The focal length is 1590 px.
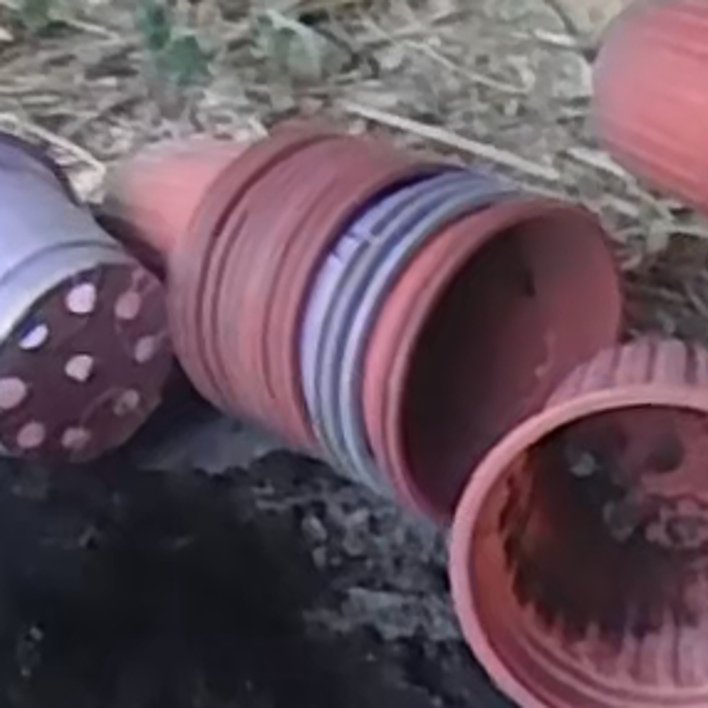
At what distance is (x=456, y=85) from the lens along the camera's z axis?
1278 mm

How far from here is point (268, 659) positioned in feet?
2.397

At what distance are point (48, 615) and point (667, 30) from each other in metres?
0.538

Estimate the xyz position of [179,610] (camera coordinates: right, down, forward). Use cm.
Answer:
(-7.8, 11.4, 71.4)

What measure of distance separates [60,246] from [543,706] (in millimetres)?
355

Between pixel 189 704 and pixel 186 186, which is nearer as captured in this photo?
pixel 189 704

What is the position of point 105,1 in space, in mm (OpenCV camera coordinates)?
(-238, -337, 1503)

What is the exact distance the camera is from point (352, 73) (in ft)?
4.344

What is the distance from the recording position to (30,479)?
2.586ft

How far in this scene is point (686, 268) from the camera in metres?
1.005

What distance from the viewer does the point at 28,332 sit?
838 mm

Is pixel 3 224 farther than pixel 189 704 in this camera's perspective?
Yes

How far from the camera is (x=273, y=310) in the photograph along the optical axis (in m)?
0.834

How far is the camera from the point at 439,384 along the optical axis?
908mm

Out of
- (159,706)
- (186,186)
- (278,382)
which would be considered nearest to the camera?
(159,706)

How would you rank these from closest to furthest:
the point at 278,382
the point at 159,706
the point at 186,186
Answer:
the point at 159,706, the point at 278,382, the point at 186,186

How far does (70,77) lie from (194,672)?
2.646 feet

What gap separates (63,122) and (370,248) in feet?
1.972

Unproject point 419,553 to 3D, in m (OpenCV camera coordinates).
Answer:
(0.034, 0.104, 0.834)

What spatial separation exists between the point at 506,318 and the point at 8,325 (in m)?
0.274

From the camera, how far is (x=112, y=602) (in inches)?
27.08

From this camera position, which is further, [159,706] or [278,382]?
[278,382]

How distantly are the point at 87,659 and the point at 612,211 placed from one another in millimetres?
560
